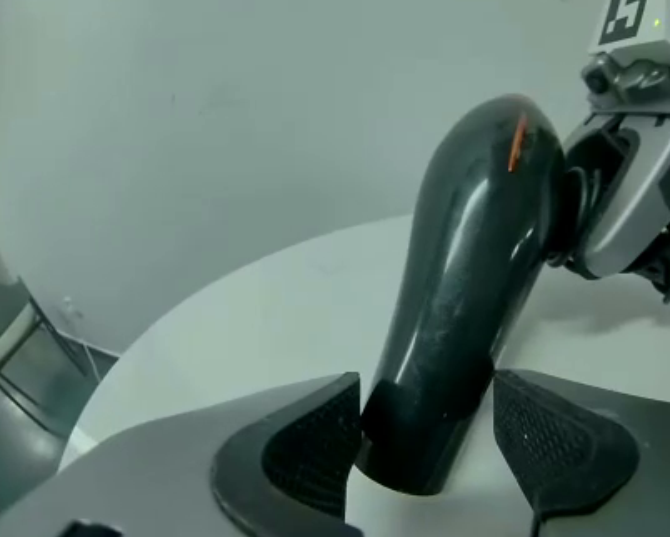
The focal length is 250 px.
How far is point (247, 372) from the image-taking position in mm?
203

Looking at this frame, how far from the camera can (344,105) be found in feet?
1.025

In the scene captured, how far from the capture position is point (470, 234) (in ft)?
0.272

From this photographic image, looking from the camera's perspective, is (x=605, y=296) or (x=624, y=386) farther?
(x=605, y=296)

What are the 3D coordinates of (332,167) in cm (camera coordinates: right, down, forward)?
(-0.9, -15.1, 37.1)

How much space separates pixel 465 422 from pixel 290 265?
25.9cm

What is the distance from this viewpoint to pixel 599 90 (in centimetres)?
7.5

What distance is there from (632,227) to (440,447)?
12.4cm

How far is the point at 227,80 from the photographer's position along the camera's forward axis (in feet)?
1.087

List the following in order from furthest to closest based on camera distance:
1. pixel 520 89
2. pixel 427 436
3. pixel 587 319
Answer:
pixel 520 89, pixel 587 319, pixel 427 436

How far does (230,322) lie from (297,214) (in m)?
0.235

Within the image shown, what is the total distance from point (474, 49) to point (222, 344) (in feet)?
1.418

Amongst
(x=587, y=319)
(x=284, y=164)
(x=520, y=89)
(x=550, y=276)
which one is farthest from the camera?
(x=284, y=164)

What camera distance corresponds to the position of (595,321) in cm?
13.1

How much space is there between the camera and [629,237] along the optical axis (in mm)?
58

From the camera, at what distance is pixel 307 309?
24.9 cm

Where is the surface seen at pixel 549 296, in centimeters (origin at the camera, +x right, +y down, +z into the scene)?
(18.2, 2.8, 16.6)

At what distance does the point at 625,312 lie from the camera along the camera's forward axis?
0.397 feet

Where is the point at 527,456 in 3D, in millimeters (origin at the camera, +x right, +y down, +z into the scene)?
(55, 63, 55)

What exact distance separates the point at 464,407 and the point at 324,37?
15.94 inches

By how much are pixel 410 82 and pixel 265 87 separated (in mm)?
206

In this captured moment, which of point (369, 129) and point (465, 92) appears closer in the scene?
point (465, 92)
